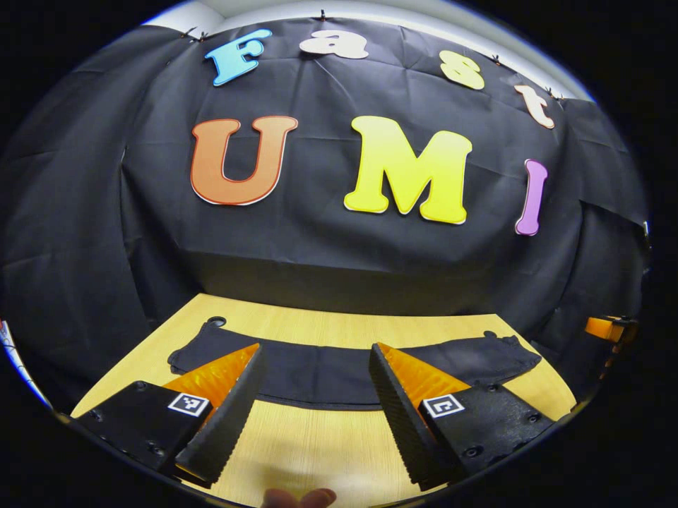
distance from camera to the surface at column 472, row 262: 24.3 inches
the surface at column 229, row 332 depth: 18.9 inches
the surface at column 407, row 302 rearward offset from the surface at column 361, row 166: 5.4 inches
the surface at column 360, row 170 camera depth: 21.1 inches
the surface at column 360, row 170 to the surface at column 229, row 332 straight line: 22.4 inches
